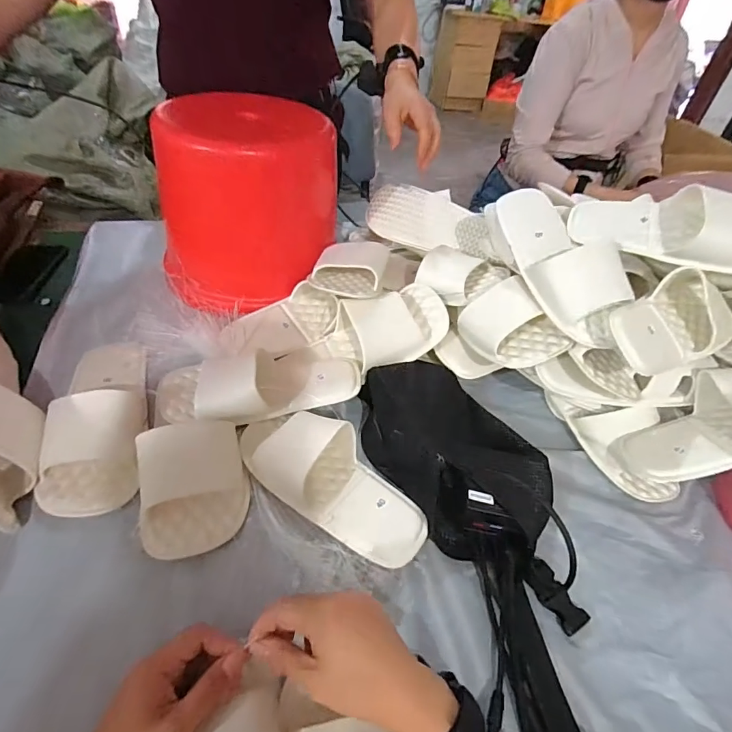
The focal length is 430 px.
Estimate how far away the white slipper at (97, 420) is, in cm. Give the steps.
Edge pixels: (106, 345), (82, 517)
Physical size across the line of sight ≈ 19.3 cm
Apparent size = √((106 − 82)² + (517 − 345)²) = 174 px
Distance from the camera = focal length × physical size ÷ apparent size = 430 × 19.3 ÷ 174 = 47.7 cm
